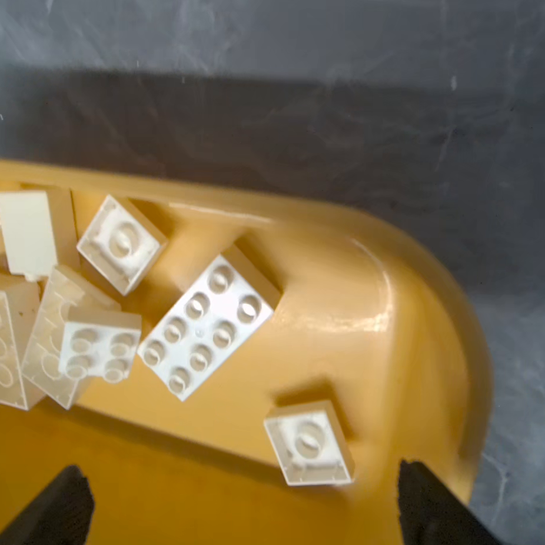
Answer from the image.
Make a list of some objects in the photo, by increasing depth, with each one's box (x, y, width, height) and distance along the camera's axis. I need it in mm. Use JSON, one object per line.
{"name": "white toy brick", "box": [139, 245, 141, 156], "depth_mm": 162}
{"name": "white toy brick", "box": [59, 307, 83, 77], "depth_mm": 174}
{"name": "white toy brick", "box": [77, 195, 90, 100], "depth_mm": 176}
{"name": "white toy brick", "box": [264, 400, 90, 86], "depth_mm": 179}
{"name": "white toy brick", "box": [21, 265, 98, 144], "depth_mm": 183}

